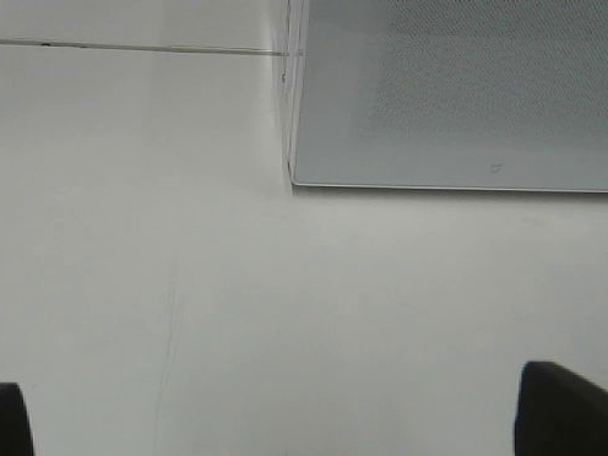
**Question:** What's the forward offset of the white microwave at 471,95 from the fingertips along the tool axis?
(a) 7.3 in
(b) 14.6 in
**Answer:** b

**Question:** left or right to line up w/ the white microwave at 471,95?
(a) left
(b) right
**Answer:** b

